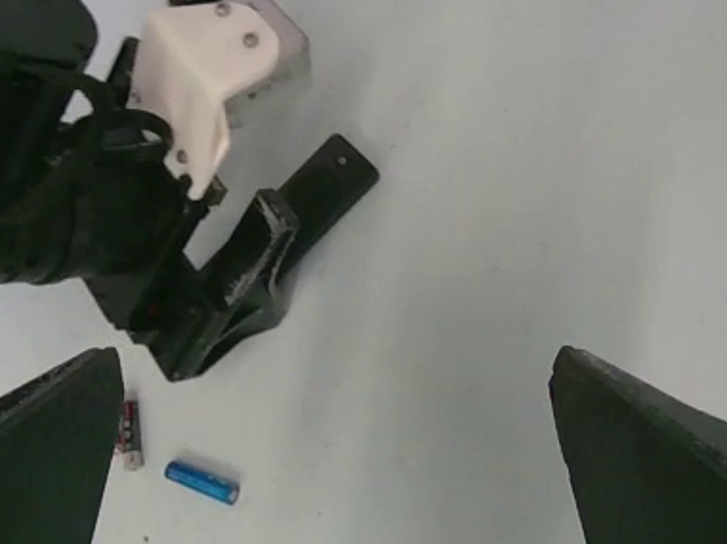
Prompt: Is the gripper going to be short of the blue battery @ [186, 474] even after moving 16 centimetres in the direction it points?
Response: Nope.

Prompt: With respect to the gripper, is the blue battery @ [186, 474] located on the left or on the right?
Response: Left.

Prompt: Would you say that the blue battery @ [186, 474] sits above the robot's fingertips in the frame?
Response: Nope.

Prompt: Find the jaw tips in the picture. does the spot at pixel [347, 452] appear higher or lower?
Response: Lower.

